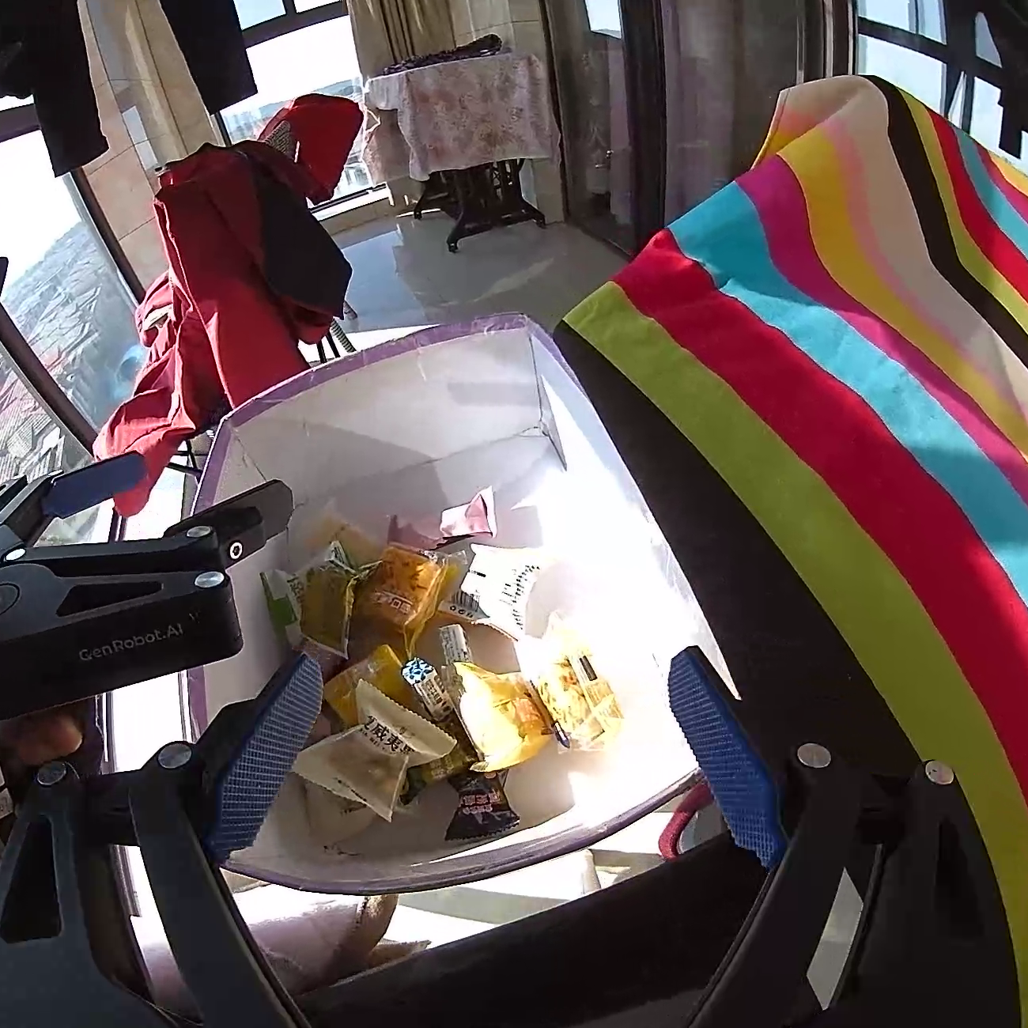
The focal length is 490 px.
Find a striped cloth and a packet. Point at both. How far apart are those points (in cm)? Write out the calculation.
Striped cloth: at (882, 334), depth ≈ 23.2 cm
Packet: at (500, 716), depth ≈ 25.6 cm
Offset across the image ≈ 34.9 cm
Depth offset = 25.6 - 23.2 = 2.4 cm
Straight-line distance = √(offset across the image² + depth offset²) = √(34.9² + 2.4²) = 35.0 cm
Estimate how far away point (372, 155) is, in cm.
173.3
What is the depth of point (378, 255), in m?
1.812
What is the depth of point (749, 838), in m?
0.062
